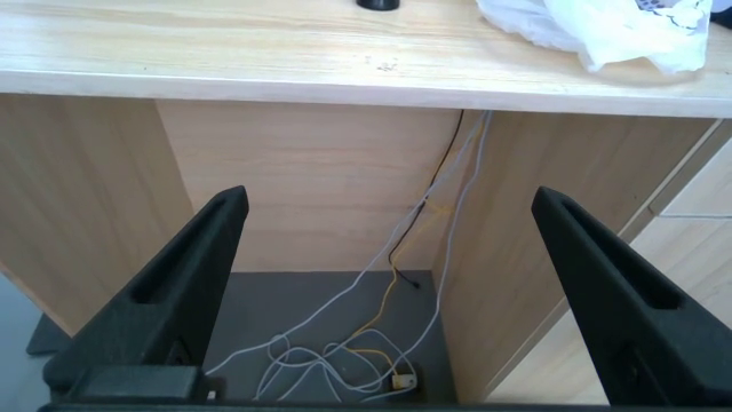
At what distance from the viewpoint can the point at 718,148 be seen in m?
0.372

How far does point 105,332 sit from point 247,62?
0.887 ft

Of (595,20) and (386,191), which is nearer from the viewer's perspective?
(595,20)

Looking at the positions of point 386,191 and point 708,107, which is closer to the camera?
point 708,107

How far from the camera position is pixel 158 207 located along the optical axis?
832 mm

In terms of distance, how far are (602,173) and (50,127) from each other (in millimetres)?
778

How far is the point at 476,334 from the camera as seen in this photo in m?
0.943

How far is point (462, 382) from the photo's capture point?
1.044m

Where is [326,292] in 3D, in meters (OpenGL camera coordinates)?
(-0.123, -0.260, -1.247)

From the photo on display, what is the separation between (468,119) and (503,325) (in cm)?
47.3

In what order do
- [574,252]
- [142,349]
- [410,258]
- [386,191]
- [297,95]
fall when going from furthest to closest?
[410,258] > [386,191] > [297,95] > [574,252] > [142,349]

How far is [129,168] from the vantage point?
0.719 metres

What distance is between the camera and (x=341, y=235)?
3.851 ft

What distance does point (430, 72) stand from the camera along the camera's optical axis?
314 mm

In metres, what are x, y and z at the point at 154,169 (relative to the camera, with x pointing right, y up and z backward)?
(-0.456, 0.098, -0.811)

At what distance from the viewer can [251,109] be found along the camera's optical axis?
0.840 m

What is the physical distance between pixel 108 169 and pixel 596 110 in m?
0.732

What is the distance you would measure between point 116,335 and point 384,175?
37.12 inches

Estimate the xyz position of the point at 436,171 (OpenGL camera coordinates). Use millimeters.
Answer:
(195, 116, -999)

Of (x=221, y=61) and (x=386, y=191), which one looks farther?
(x=386, y=191)

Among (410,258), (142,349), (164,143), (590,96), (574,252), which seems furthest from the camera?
(410,258)

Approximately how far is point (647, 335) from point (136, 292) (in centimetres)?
11.3

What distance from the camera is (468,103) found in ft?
0.986
